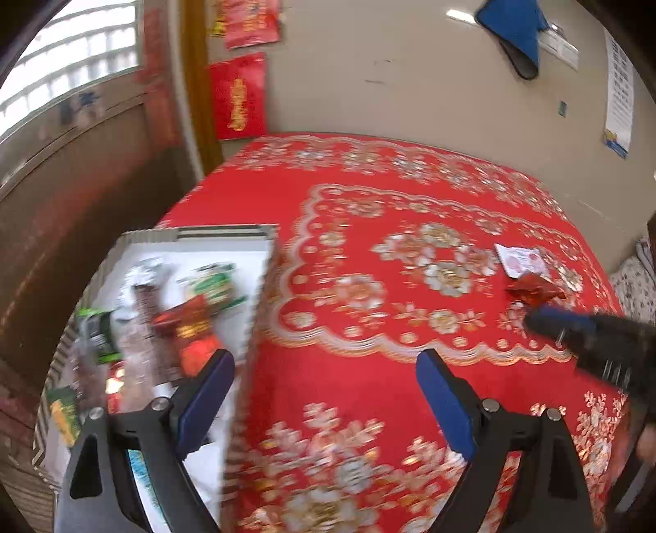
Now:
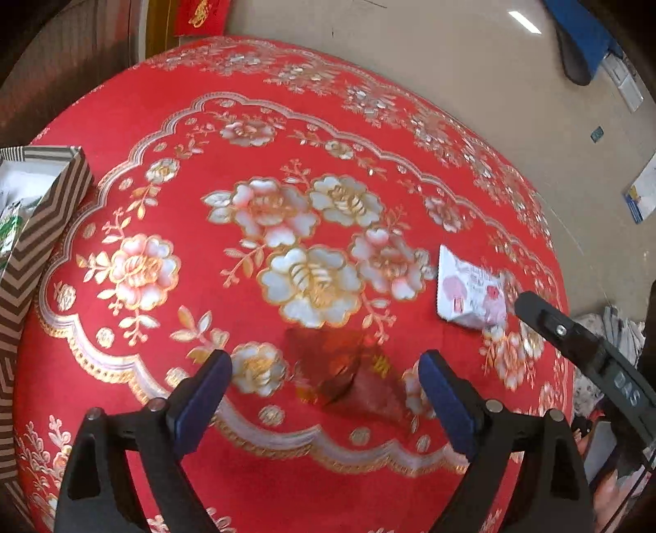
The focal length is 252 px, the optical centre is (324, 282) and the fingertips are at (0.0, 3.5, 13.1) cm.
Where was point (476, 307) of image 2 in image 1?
[528, 267]
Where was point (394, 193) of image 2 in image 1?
[459, 224]
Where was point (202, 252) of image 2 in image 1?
[389, 275]
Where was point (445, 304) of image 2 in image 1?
[511, 271]
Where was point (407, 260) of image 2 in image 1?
[483, 256]
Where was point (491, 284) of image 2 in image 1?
[530, 253]
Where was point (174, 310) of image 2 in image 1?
[391, 305]
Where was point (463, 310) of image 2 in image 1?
[522, 270]
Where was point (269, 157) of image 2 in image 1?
[388, 221]
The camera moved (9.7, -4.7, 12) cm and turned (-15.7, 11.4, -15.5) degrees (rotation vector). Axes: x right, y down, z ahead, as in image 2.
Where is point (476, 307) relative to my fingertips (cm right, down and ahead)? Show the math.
Match in image 1: (528, 267)
Lens distortion: too large to triangulate
Estimated depth ~ 16.0 cm
Right of the camera ~ 11.2 cm
Down from the camera ~ 1.8 cm
Offset = (right, down, depth) - fingertips = (11.2, 1.8, 16.0) - (0.0, 3.5, 13.1) = (11.2, -1.7, 2.9) cm
Between the fingers? no
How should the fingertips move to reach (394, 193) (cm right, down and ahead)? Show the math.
Match in image 1: (459, 224)
Lens distortion: too large to triangulate
Estimated depth ~ 20.9 cm
Right of the camera ~ 6.3 cm
Down from the camera ~ -7.9 cm
Offset = (right, down, depth) - fingertips = (6.3, -7.9, 20.9) - (0.0, 3.5, 13.1) = (6.3, -11.4, 7.8) cm
Between the fingers? no
